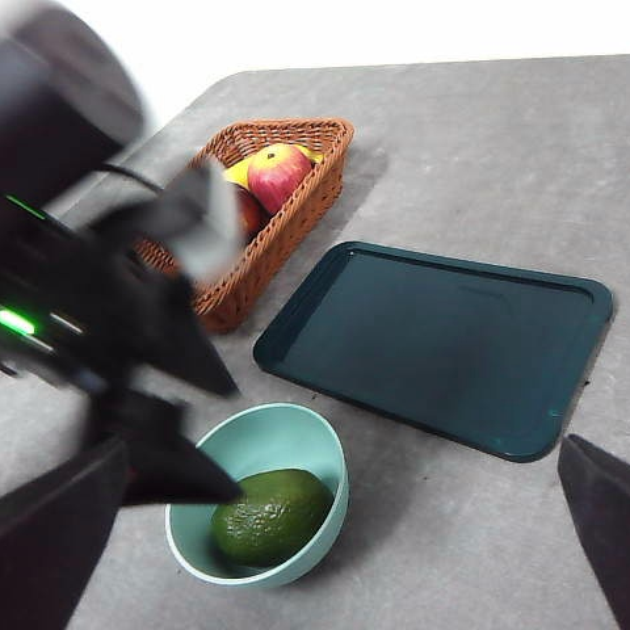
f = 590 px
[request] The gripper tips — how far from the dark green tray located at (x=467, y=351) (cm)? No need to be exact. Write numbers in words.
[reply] thirty-four centimetres
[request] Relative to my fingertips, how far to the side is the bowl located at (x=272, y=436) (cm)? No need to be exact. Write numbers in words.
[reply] left: five centimetres
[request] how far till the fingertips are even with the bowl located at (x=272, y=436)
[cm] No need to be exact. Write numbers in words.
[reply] twenty-five centimetres
